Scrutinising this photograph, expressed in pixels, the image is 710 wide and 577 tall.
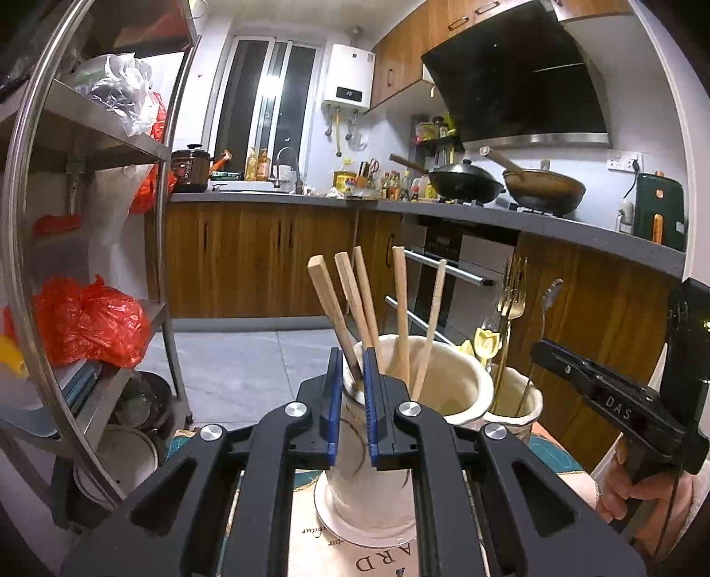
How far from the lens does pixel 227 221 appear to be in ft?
4.223

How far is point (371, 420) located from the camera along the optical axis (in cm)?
7.8

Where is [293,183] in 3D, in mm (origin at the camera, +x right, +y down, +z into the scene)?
(-404, -756, 1780)

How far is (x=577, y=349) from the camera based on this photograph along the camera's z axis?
41.0cm

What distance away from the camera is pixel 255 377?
3.756 ft

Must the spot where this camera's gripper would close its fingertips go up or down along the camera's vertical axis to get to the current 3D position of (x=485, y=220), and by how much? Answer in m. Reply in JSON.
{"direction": "up", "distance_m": 0.219}

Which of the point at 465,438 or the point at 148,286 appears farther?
the point at 148,286

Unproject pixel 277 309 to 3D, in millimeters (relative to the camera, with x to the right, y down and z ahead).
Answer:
(-427, 105, 1537)

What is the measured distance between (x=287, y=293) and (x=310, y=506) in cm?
140.4

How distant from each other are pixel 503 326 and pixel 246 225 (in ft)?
4.459

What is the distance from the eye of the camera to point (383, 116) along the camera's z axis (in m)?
1.694

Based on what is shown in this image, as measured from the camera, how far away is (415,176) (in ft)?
5.672

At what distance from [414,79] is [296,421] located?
5.575ft

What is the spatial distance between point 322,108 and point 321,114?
44 mm

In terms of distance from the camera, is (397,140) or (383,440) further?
(397,140)

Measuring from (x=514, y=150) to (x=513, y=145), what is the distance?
0.125ft

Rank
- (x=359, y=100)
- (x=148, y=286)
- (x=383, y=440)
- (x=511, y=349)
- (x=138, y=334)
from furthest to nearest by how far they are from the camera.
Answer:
(x=359, y=100) → (x=148, y=286) → (x=511, y=349) → (x=138, y=334) → (x=383, y=440)

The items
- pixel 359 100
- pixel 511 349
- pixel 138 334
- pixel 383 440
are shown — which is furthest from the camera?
pixel 359 100

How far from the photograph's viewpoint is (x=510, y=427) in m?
0.141

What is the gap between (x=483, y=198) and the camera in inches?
41.46

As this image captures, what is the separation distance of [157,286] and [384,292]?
92.2cm

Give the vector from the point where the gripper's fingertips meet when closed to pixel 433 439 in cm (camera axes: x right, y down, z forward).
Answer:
(2.3, 0.6, -6.6)

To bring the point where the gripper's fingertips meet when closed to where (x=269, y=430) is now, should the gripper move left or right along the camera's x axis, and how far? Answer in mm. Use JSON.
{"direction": "left", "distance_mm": 24}

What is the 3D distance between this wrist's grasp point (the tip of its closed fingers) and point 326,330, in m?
1.572

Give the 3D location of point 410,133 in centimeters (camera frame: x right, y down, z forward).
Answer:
(43.8, -117.2, 175.8)

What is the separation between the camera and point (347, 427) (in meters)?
0.119

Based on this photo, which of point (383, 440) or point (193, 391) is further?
point (193, 391)
